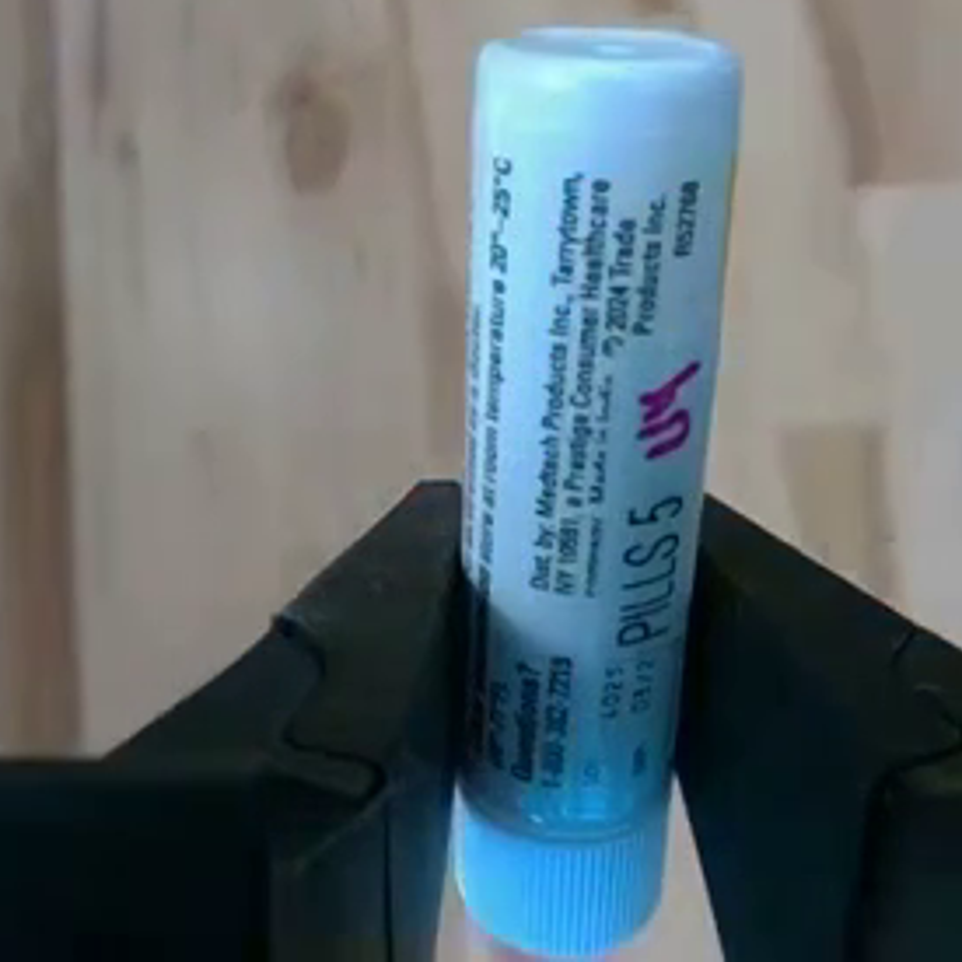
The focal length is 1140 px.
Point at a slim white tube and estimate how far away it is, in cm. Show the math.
Location: (585, 543)
Edges: (465, 483), (699, 496)
Span in pixels = sqrt((699 - 465)^2 + (496 - 483)^2) = 234 px
True span ≈ 1.7 cm
Depth = focal length * true span / span in pixels = 1140 * 1.7 / 234 = 8.3 cm
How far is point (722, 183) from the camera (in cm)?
7.7
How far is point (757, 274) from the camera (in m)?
0.323
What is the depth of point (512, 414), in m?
0.081
